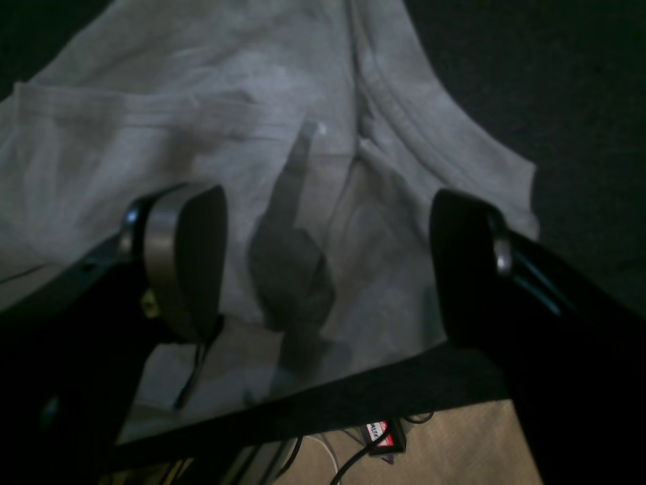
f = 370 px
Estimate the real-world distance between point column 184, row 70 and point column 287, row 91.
Best guess: 5.7 cm.
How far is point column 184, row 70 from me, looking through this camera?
It's 18.5 cm away.
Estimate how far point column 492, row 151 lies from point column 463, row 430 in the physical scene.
Close to 93.6 cm.
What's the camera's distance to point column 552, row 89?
About 15.9 cm from the camera.
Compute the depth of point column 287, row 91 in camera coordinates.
17.3 cm or so.
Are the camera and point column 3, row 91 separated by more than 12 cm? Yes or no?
Yes
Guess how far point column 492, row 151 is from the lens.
Maybe 16.3 cm.
